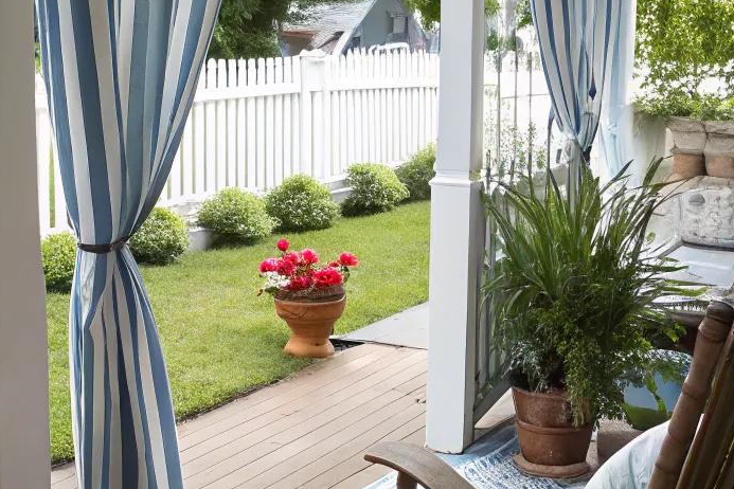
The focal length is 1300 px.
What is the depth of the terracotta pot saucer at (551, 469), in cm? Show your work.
Edges: (512, 458), (591, 469)
Actual size ≈ 26.2 cm
Size in pixels = √((591 - 512)² + (469 - 458)²) = 80 px
Distance from the camera = focal length × actual size / size in pixels = 1300 × 26.2 / 80 = 425.8 cm
